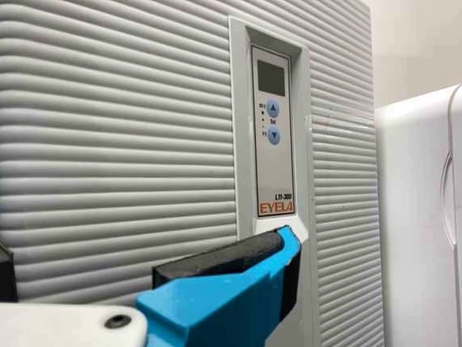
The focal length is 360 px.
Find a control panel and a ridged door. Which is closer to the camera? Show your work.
Control panel: at (274, 153), depth: about 24.8 cm
Ridged door: at (118, 161), depth: about 17.3 cm
Compare the depths: 17.3 < 24.8
Closer: ridged door
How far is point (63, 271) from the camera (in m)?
0.158
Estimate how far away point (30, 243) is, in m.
0.150
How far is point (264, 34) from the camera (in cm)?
23.7
